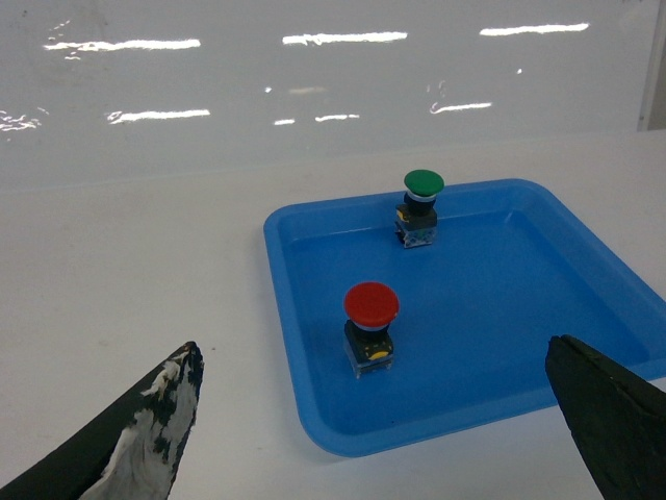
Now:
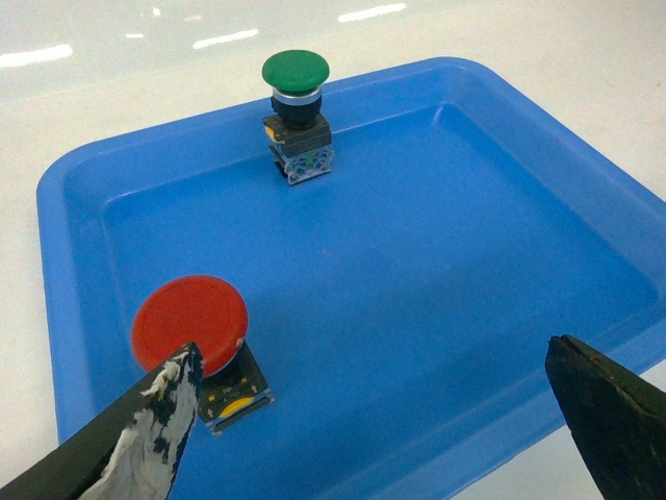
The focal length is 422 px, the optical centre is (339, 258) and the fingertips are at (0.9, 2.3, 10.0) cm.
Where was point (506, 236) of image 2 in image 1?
[546, 303]
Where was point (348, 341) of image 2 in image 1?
[435, 344]
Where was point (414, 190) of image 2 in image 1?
[487, 262]
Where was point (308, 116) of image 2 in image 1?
[426, 208]
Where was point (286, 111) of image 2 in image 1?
[413, 204]
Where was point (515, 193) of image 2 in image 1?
[557, 276]
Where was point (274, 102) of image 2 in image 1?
[406, 197]
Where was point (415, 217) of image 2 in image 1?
[485, 279]
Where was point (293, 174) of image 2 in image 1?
[408, 241]
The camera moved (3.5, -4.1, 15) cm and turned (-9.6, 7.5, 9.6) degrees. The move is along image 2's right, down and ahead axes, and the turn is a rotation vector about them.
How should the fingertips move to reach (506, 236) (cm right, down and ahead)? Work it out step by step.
Match in image 1: (546, 303)
Lens distortion: small
Corrected for the turn = (546, 303) rotated by (9.6, -7.5, -9.6) degrees = (480, 203)
Parallax in y = 203 - 236 = -33 px
Pixels from centre = 203 - 258 = -55 px
Depth = (focal length * move down - pixels from centre * move ahead) / parallax = (422 * (-4.1) - (-55) * 15) / (-33) = (-1730.2 - (-825)) / (-33) = -905.2 / (-33) = 27.4 cm
Right of the camera = (x - centre x) * depth / focal length = (506 - 339) * 27.4 / 422 = 10.8 cm
Down from the camera = (y - centre y) * depth / focal length = (236 - 258) * 27.4 / 422 = -1.4 cm
Offset = (right, down, depth) - fingertips = (10.8, -1.4, 27.4) - (0.9, 2.3, 10.0) = (9.9, -3.7, 17.4) cm
If I closed now, would that point be between the fingertips? no
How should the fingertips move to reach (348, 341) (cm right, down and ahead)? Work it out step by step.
Match in image 1: (435, 344)
Lens distortion: small
Corrected for the turn = (435, 344) rotated by (9.6, -7.5, -9.6) degrees = (384, 259)
Parallax in y = 259 - 341 = -82 px
Pixels from centre = 259 - 258 = 1 px
Depth = (focal length * move down - pixels from centre * move ahead) / parallax = (422 * (-4.1) - 1 * 15) / (-82) = (-1730.2 - 15) / (-82) = -1745.2 / (-82) = 21.3 cm
Right of the camera = (x - centre x) * depth / focal length = (348 - 339) * 21.3 / 422 = 0.5 cm
Down from the camera = (y - centre y) * depth / focal length = (341 - 258) * 21.3 / 422 = 4.2 cm
Offset = (right, down, depth) - fingertips = (0.5, 4.2, 21.3) - (0.9, 2.3, 10.0) = (-0.4, 1.9, 11.3) cm
If I closed now, would that point be between the fingertips? no
